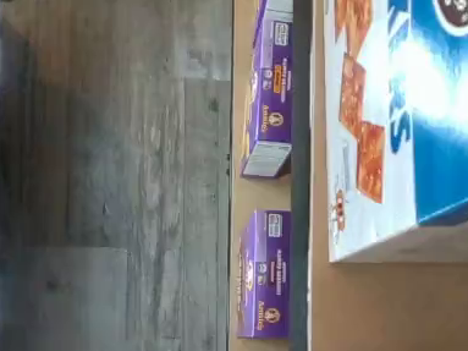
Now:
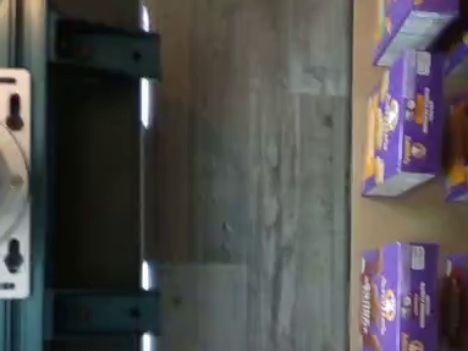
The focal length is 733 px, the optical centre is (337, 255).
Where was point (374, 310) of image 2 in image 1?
[243, 285]
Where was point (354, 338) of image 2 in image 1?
[232, 317]
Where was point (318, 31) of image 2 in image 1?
[203, 17]
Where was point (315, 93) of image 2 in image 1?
[201, 78]
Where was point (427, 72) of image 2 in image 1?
[284, 42]
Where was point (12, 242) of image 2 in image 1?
out of view
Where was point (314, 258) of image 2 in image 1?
[198, 242]
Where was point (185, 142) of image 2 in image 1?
[63, 124]
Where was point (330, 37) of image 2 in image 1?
[215, 23]
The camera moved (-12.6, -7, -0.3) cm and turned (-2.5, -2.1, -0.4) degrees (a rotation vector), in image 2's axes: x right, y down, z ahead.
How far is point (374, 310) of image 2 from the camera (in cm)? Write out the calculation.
Match in image 1: (243, 285)
Lens distortion: small
Corrected for the turn = (243, 285) rotated by (2.5, 2.1, 0.4) degrees = (270, 252)
Disparity in x = 270 - 374 = -104 px
Pixels from centre = 270 - 337 = -67 px
Depth = (focal length · move right - pixels from centre · move ahead) / disparity = (733 · (-12.6) - (-67) · (-0.3)) / (-104) = (-9235.8 - 20.1) / (-104) = -9255.9 / (-104) = 89.0 cm
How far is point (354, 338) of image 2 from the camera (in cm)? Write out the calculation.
Match in image 1: (232, 317)
Lens distortion: small
Corrected for the turn = (232, 317) rotated by (2.5, 2.1, 0.4) degrees = (259, 284)
Disparity in x = 259 - 354 = -95 px
Pixels from centre = 259 - 337 = -78 px
Depth = (focal length · move right - pixels from centre · move ahead) / disparity = (733 · (-12.6) - (-78) · (-0.3)) / (-95) = (-9235.8 - 23.4) / (-95) = -9259.2 / (-95) = 97.5 cm
